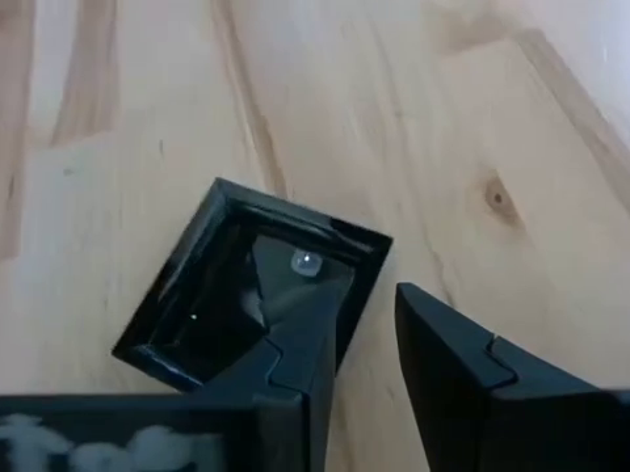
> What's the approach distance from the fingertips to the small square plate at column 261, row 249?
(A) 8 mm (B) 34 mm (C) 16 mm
B
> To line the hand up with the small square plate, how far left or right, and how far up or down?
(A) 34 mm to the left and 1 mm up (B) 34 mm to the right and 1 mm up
A
